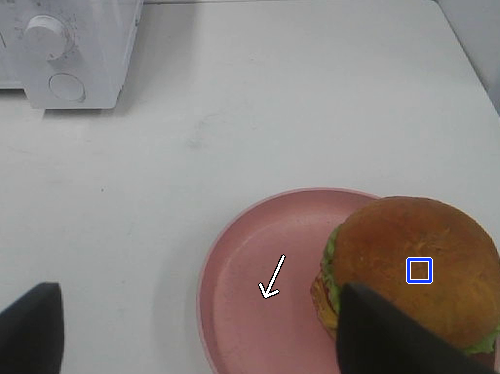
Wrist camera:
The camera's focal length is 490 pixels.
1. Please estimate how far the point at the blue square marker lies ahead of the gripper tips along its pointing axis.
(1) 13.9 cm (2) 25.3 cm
(1) 13.9 cm
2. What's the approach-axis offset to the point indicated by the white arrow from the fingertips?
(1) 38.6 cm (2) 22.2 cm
(2) 22.2 cm
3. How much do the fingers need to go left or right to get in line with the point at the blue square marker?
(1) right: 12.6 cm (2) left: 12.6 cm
(1) right: 12.6 cm
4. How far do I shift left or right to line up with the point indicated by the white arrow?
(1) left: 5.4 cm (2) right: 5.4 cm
(2) right: 5.4 cm
